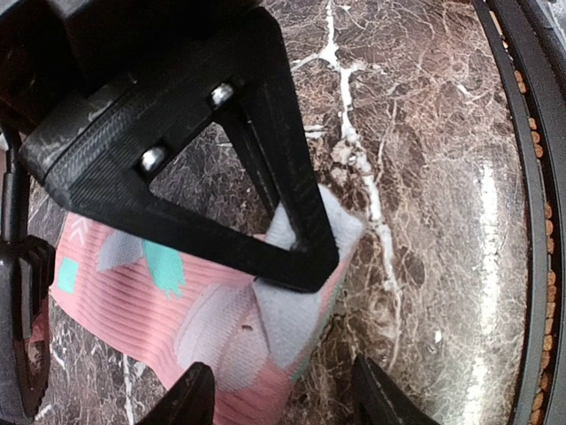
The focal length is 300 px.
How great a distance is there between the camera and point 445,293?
0.116 meters

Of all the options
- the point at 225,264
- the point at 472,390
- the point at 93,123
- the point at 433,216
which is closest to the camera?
the point at 93,123

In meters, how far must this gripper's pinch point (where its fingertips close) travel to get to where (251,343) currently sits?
0.014

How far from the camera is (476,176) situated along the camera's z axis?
0.414ft

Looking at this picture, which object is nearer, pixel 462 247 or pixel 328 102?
pixel 462 247

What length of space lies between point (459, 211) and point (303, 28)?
17.9cm

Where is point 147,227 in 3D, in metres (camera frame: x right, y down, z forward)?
(-0.027, 0.003, 0.061)

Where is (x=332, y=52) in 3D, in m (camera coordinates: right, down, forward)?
(0.040, -0.112, 0.188)

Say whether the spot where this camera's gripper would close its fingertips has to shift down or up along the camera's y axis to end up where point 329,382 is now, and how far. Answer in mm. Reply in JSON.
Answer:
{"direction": "down", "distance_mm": 25}

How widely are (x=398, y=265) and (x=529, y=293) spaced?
0.065 metres

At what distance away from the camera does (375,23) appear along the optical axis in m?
0.184

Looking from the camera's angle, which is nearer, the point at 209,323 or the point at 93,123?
the point at 93,123

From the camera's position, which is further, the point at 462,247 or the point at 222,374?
the point at 462,247

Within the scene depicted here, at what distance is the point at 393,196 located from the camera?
14.1 cm

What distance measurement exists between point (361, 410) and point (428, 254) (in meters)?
0.077

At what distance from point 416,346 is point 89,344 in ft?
0.727

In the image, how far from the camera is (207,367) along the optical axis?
84 mm

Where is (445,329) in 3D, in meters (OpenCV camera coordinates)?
(0.073, 0.050, 0.111)

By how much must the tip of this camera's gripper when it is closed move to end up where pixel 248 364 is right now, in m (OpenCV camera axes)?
(-0.011, -0.002, 0.002)

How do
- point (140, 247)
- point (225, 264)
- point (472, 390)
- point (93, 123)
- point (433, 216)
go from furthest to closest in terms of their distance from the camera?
point (140, 247) > point (433, 216) > point (472, 390) > point (225, 264) > point (93, 123)

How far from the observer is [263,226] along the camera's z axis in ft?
0.535

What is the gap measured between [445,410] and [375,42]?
0.711 ft

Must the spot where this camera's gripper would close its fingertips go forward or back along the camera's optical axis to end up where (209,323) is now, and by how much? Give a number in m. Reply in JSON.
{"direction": "forward", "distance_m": 0.021}

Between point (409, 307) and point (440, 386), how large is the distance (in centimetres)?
3.9

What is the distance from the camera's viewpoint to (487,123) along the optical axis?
0.428 feet

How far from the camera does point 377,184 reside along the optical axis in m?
0.146

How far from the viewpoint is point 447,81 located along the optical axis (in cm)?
14.7
